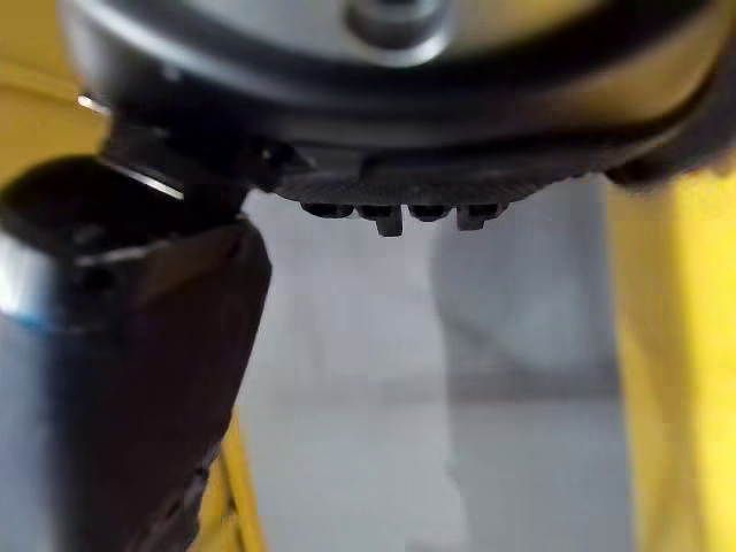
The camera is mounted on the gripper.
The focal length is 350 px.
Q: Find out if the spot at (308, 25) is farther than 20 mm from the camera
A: yes
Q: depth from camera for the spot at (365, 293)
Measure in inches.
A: approx. 34.8 in
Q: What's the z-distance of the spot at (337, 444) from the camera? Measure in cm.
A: approx. 97.6 cm
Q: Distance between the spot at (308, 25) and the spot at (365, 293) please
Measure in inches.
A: approx. 33.2 in
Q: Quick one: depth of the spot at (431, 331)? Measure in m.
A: approx. 0.854 m
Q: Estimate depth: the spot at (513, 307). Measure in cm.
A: approx. 80.0 cm
